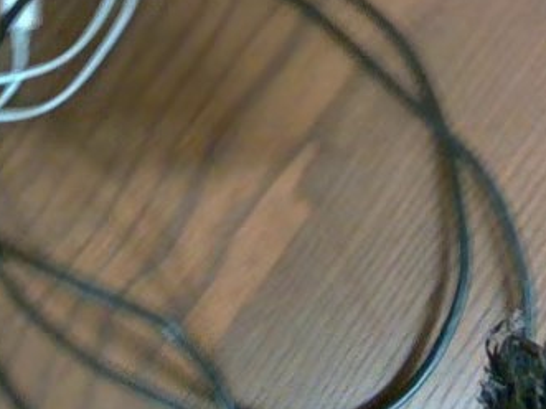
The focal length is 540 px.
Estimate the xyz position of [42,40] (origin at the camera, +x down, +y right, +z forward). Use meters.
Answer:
(-0.072, -0.101, 0.224)

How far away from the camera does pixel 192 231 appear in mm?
217

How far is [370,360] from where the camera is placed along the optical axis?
213 millimetres

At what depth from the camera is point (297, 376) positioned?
212 mm

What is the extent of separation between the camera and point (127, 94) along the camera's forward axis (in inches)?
8.73

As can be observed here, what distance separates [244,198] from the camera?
0.218 meters

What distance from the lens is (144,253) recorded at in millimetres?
217

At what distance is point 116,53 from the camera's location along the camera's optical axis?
223 millimetres

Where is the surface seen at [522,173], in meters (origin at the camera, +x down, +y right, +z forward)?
(-0.012, 0.095, 0.217)

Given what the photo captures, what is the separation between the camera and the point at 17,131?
0.221 meters

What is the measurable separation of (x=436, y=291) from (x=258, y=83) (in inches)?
4.25

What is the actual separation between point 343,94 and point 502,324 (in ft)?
0.351

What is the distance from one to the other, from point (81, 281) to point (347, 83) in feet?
0.446

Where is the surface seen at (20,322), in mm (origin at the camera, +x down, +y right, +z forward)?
(50, -107, 215)

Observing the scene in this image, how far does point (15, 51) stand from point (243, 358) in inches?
6.46

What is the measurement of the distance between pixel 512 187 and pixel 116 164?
157 mm

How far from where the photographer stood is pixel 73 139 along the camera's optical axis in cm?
22.1

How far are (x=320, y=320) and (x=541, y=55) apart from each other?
13.5cm
